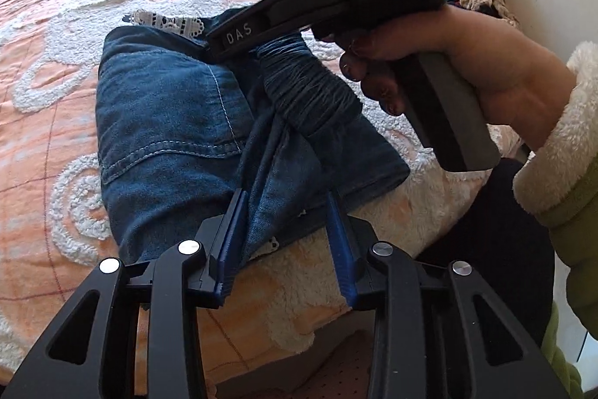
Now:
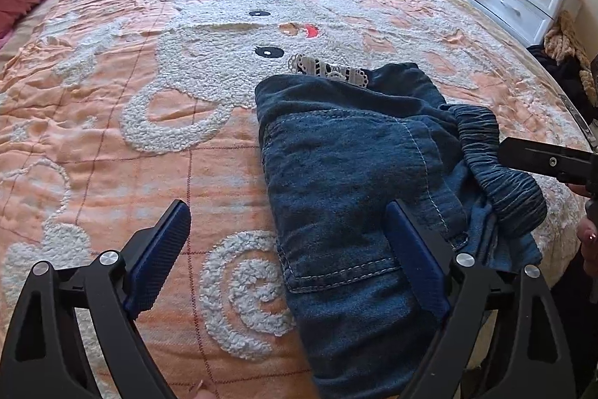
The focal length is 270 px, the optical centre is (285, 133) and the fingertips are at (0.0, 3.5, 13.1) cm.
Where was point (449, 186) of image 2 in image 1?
[241, 94]
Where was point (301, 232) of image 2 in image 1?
[108, 131]
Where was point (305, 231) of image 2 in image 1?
[110, 129]
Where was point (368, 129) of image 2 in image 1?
[175, 60]
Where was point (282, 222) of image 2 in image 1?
[99, 130]
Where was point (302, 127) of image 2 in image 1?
[124, 60]
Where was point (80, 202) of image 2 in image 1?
out of view
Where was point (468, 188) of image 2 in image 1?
[261, 98]
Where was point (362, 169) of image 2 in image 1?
[157, 79]
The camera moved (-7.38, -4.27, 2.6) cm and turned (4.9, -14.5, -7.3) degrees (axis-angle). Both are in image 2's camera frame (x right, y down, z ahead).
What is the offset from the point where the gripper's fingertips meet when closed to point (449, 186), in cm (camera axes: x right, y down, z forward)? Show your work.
In image 1: (241, 94)
Lens distortion: too large to triangulate
Depth ~ 12.2 cm
Right of the camera ~ 8.7 cm
Down from the camera ~ 2.8 cm
From the fingertips = (right, down, depth) - fingertips = (8.7, 2.8, 12.2) - (0.0, 3.5, 13.1) = (8.7, -0.7, -0.9) cm
Between the fingers? no
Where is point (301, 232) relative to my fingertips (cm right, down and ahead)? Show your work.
In image 1: (108, 131)
Lens distortion: too large to triangulate
Depth ~ 11.5 cm
Right of the camera ~ 0.7 cm
Down from the camera ~ 4.4 cm
From the fingertips = (right, down, depth) - fingertips = (0.7, 4.4, 11.5) - (0.0, 3.5, 13.1) = (0.7, 0.9, -1.6) cm
Between the fingers? yes
